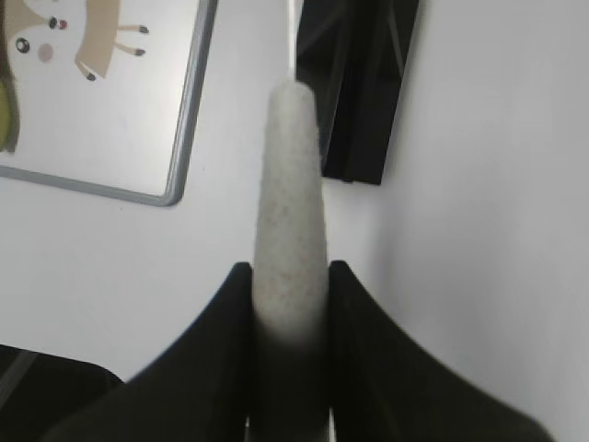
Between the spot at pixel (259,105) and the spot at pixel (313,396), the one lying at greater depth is the spot at pixel (259,105).
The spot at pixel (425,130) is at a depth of 32 cm.
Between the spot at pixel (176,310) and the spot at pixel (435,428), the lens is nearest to the spot at pixel (435,428).
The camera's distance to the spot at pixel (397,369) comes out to 7 cm.
